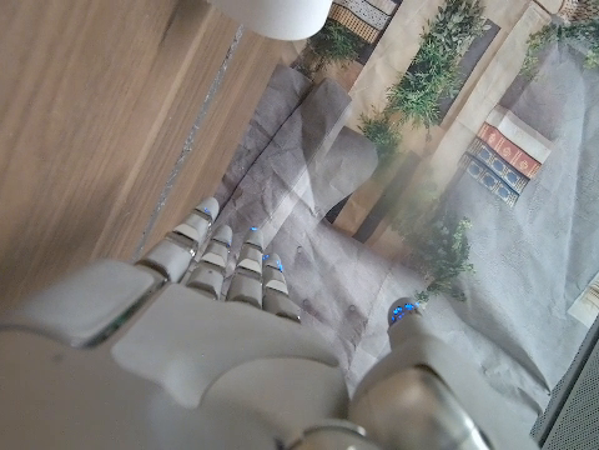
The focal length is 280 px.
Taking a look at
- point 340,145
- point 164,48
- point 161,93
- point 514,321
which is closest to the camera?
point 164,48

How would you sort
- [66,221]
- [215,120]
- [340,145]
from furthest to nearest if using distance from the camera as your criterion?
[340,145] → [215,120] → [66,221]

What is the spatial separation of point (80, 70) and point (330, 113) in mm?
488

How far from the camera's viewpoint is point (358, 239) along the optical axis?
0.611m

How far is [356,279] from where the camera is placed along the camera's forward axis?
609mm

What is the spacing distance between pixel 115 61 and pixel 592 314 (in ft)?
2.994

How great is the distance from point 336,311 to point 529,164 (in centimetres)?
47.6

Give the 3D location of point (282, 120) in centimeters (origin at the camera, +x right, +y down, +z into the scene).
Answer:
(-3.7, -19.4, 57.1)

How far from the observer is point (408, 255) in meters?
0.610

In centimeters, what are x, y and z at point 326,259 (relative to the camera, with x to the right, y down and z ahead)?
(5.3, 6.7, 59.4)

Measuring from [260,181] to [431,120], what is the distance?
0.356 meters

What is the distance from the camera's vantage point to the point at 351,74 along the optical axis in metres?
0.561

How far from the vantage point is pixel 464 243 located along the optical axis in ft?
1.970

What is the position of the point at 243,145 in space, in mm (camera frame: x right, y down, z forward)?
(-112, -145, 550)

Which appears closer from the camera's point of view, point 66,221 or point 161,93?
point 66,221

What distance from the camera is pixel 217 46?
0.256m

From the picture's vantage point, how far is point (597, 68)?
2.056 ft

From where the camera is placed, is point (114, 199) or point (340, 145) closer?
point (114, 199)

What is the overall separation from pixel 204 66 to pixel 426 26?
527mm

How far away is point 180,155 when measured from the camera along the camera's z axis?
28.0 centimetres

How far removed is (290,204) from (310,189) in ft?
0.177

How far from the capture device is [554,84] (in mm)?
618

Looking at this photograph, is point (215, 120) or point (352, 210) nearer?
point (215, 120)
